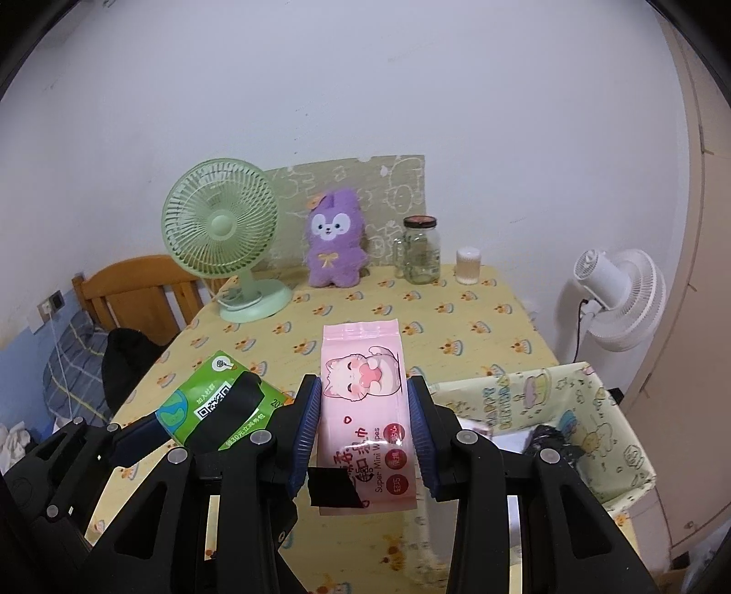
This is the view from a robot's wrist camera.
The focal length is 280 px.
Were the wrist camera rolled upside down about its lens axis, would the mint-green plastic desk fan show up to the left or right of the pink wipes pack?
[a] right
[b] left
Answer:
[a]
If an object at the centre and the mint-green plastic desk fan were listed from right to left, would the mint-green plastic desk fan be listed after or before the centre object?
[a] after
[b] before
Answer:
[a]
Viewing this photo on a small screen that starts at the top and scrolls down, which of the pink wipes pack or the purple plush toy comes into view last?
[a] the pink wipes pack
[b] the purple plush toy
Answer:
[a]
